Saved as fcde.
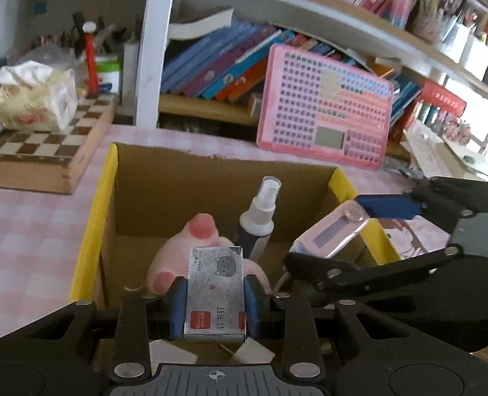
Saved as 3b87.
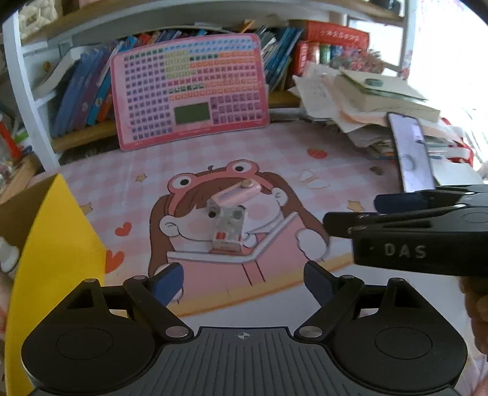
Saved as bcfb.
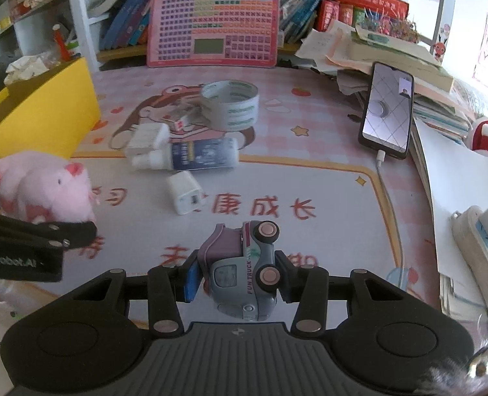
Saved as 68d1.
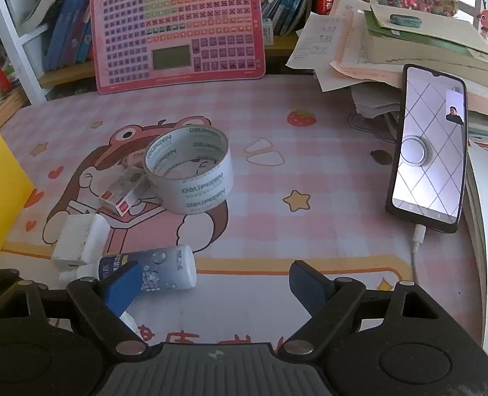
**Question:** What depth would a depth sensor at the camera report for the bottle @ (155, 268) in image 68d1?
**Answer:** Roughly 0.189m from the viewpoint.

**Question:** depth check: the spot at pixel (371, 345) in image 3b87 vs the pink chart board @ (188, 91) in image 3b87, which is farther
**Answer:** That would be the pink chart board @ (188, 91) in image 3b87.

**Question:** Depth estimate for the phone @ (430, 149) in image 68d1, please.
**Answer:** 0.220m, roughly.

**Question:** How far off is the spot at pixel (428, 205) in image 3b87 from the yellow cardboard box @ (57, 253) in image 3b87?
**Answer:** Roughly 0.311m.

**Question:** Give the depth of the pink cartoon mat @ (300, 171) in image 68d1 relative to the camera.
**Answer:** It's about 0.287m away.

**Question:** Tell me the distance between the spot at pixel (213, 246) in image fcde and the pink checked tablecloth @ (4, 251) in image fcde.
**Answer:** Around 0.239m, point to point.

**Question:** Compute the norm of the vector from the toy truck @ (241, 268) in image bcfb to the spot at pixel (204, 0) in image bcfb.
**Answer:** 0.601m

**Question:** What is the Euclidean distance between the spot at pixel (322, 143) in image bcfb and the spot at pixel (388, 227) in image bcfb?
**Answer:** Around 0.143m.

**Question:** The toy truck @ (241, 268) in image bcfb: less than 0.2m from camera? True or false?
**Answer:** true

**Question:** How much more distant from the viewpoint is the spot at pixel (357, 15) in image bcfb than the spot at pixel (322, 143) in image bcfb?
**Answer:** The gap is 0.166m.

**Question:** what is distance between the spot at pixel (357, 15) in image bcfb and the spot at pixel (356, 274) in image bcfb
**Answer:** It's about 0.722m.

